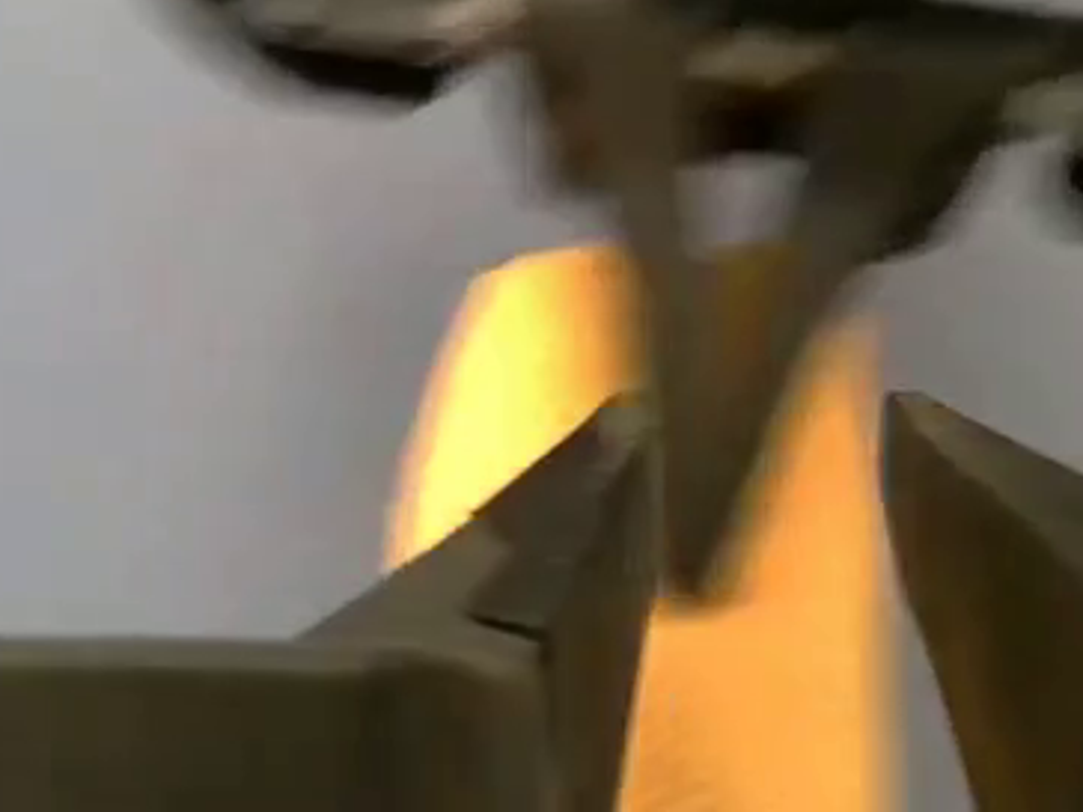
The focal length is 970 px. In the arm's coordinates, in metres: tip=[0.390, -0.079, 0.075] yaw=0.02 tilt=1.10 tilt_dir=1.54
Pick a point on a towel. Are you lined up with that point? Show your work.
Towel: pixel (745, 638)
Where the gripper would land, going straight down: (736, 562)
Offset right in the image ~ 0.002 m
Offset up in the image ~ -0.007 m
Image right, in the arm's axes = (cos(yaw), sin(yaw)) = (cos(0.02), sin(0.02)) = (1.000, 0.020)
Image up, in the arm's axes = (-sin(yaw), cos(yaw)) = (-0.020, 1.000)
Move = offset right * image right + offset up * image up = 0.002 * (1.000, 0.020) + (-0.007) * (-0.020, 1.000) = (0.002, -0.007) m
New position = tip + move = (0.390, -0.079) + (0.002, -0.007) = (0.392, -0.086) m
Length of the move = sqrt(0.002**2 + (-0.007)**2) = 0.007 m
Lined up (within 0.02 m)? 0.007 < 0.02, so yes
